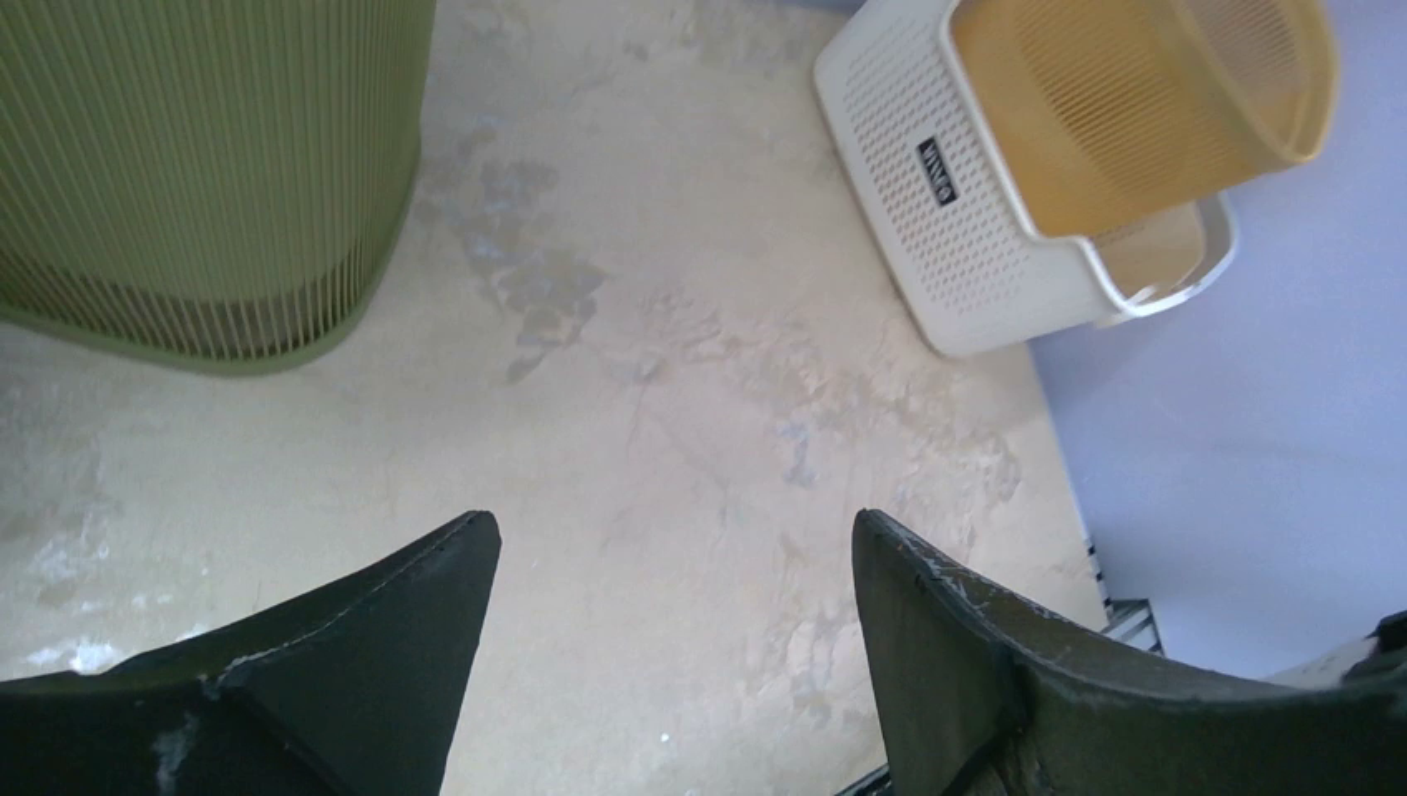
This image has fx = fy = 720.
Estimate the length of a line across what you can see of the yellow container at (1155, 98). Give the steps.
Real span ~ 25.7 cm
Edge pixels: (988, 118), (1328, 118)
Span in pixels = 1328 - 988 = 340 px
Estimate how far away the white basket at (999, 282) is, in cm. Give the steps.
Real span ~ 36.2 cm
Edge pixels: (814, 77), (1137, 315)
Span in pixels = sqrt((1137 - 814)**2 + (315 - 77)**2) = 401 px
Depth = focal length * real span / span in pixels = 720 * 36.2 / 401 = 65.0 cm
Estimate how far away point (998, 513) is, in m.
0.715
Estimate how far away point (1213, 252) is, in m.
0.662
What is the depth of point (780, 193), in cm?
65.7
